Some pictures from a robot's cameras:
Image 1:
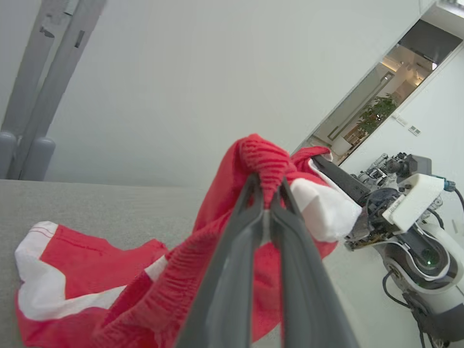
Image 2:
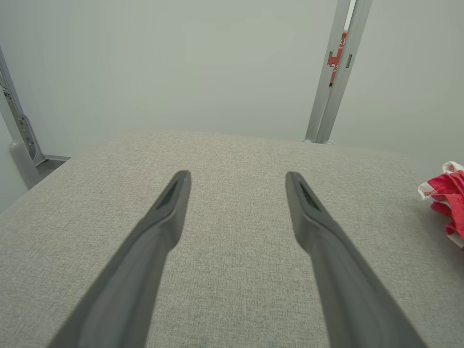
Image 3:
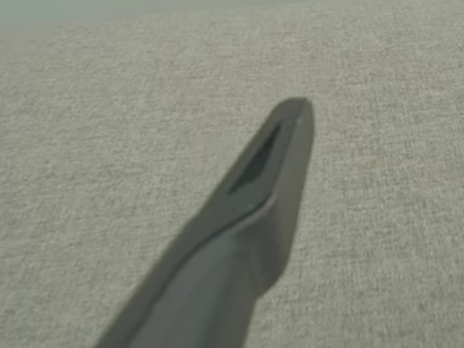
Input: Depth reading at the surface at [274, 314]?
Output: 0.170 m.
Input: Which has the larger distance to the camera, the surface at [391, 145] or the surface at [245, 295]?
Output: The surface at [391, 145].
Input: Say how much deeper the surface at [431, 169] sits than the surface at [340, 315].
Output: 0.030 m.
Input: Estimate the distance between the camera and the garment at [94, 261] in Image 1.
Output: 0.292 m.
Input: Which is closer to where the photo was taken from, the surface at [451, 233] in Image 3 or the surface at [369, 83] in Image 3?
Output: The surface at [451, 233] in Image 3.
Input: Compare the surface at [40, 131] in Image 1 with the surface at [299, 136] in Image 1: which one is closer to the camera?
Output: The surface at [40, 131] in Image 1.
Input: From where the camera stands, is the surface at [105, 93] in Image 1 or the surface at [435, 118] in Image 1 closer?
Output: The surface at [105, 93] in Image 1.
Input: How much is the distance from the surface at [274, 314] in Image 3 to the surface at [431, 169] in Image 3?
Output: 0.072 m.
